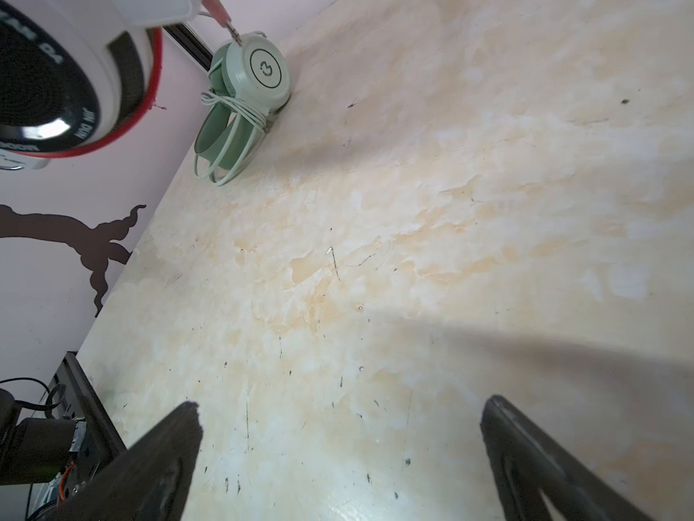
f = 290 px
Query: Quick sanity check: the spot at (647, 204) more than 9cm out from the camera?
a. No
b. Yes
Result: b
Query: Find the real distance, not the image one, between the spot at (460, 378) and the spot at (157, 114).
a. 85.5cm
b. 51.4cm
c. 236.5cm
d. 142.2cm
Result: a
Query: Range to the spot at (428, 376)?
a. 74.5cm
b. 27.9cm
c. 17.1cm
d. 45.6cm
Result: c
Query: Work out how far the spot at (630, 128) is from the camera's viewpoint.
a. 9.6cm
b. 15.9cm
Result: b
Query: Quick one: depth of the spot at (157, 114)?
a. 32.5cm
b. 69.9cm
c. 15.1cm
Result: b
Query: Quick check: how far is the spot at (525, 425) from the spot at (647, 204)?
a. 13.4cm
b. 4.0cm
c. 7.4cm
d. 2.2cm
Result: a
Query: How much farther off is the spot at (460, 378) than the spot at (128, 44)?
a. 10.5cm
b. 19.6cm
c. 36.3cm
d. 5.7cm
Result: d
